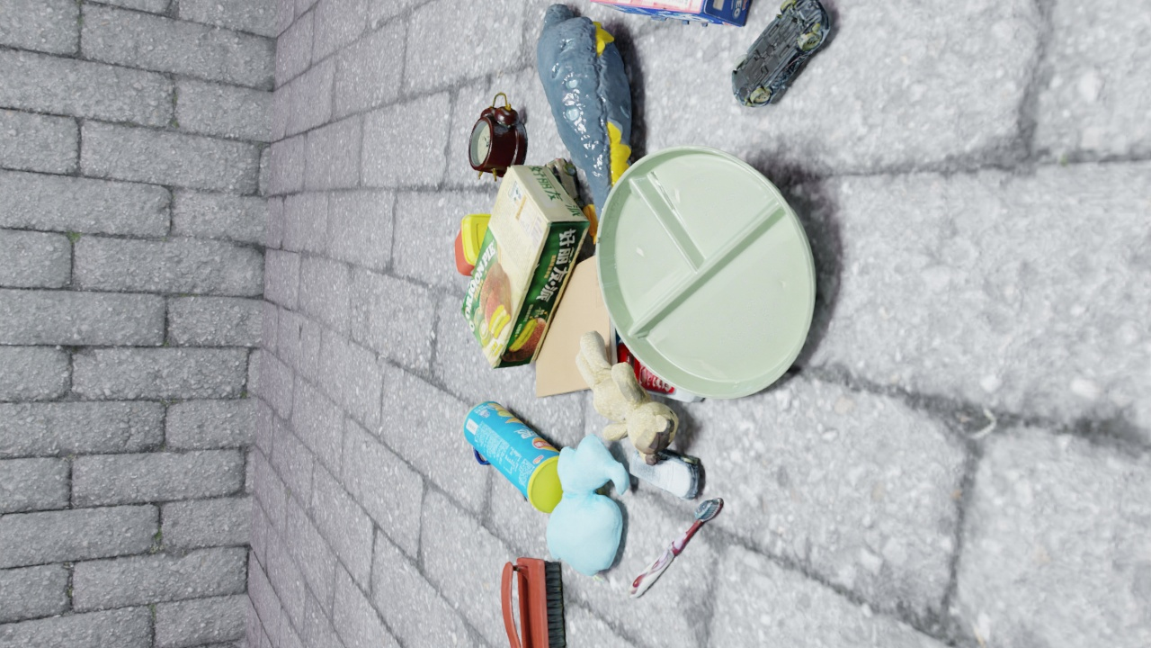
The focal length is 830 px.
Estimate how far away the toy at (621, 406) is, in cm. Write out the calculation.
Edge pixels: (579, 341), (672, 440)
Physical size ≈ 13.8 cm
Size in pixels = √((672 − 579)² + (440 − 341)²) = 136 px
Distance from the camera = focal length × physical size / size in pixels = 830 × 13.8 / 136 = 84.2 cm
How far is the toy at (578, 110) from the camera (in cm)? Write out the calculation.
Edge pixels: (555, 4), (614, 183)
Physical size ≈ 21.4 cm
Size in pixels = √((614 − 555)² + (183 − 4)²) = 188 px
Distance from the camera = focal length × physical size / size in pixels = 830 × 21.4 / 188 = 94.5 cm
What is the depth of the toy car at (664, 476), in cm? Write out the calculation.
Edge pixels: (626, 457), (702, 482)
Physical size ≈ 7.9 cm
Size in pixels = √((702 − 626)² + (482 − 457)²) = 80 px
Distance from the camera = focal length × physical size / size in pixels = 830 × 7.9 / 80 = 82.0 cm
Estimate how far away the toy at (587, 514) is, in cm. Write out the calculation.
Edge pixels: (599, 438), (576, 571)
Physical size ≈ 15.2 cm
Size in pixels = √((599 − 576)² + (571 − 438)²) = 135 px
Distance from the camera = focal length × physical size / size in pixels = 830 × 15.2 / 135 = 93.5 cm
